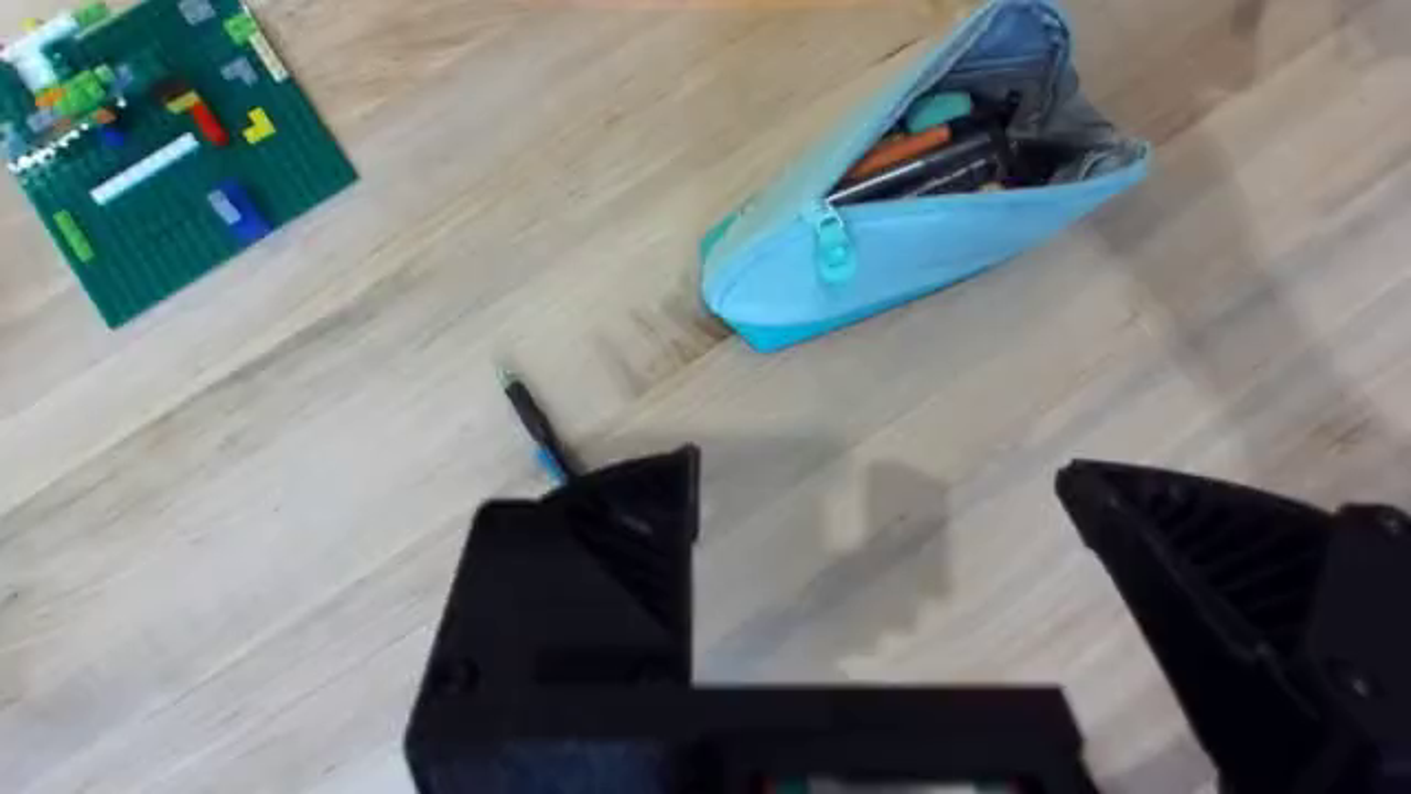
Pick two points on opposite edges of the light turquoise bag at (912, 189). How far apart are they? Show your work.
True span ≈ 23.0 cm
Endpoints: (720, 316), (1077, 81)
Apparent span = √((1077 − 720)² + (316 − 81)²) = 427 px
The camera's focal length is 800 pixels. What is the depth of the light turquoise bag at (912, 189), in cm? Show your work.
Depth = focal length × true span ÷ apparent span = 800 × 23.0 ÷ 427 = 43.1 cm
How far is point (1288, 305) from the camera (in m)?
0.473
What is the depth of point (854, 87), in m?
0.482
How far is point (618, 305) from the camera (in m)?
0.462
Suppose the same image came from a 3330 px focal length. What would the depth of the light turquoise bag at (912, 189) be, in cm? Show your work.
Depth = focal length × true span ÷ apparent span = 3330 × 23.0 ÷ 427 = 179.4 cm
